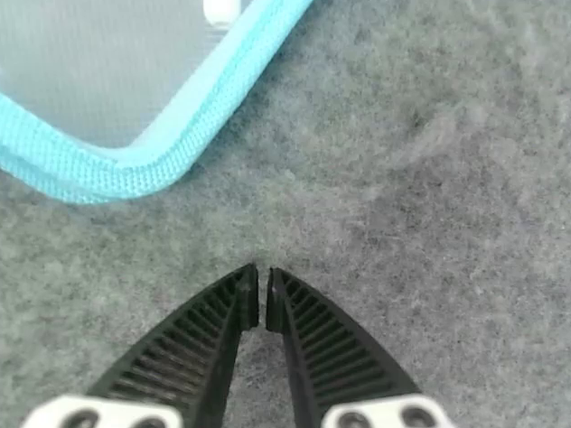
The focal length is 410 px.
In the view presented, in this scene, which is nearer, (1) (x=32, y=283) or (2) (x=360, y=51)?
(1) (x=32, y=283)

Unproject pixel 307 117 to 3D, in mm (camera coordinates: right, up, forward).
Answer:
(8, 33, 139)

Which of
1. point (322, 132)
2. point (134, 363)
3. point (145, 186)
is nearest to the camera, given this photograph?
point (134, 363)

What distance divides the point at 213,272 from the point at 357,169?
6.0cm

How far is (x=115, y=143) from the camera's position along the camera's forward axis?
0.415ft

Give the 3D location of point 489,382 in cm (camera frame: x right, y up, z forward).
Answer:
(7.5, -6.2, 14.9)

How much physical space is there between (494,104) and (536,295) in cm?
7.5

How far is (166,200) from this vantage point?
0.13 m

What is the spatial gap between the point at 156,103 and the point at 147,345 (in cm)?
7.5

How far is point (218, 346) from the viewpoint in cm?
9.5

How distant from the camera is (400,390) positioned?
0.265 feet

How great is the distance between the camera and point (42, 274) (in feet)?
0.40

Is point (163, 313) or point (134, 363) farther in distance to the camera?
point (163, 313)

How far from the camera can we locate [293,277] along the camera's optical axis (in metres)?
0.12

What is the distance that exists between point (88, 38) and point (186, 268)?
77mm

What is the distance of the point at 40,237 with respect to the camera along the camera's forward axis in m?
0.12

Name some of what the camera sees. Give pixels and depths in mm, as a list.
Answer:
- pouch [131, 170]: 113 mm

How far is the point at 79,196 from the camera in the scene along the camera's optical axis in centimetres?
11.6
